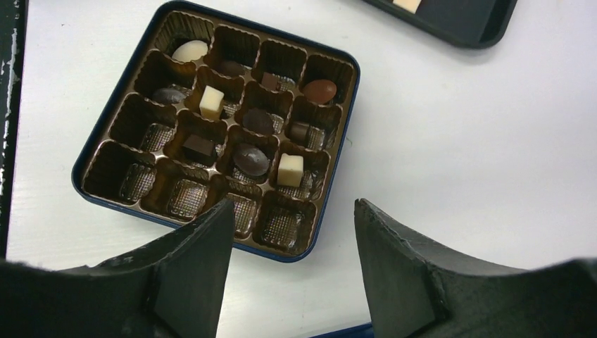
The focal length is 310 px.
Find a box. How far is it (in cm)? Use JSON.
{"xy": [91, 162], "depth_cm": 22.4}
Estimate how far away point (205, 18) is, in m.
0.265
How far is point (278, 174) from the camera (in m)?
0.260
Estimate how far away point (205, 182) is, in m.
0.266
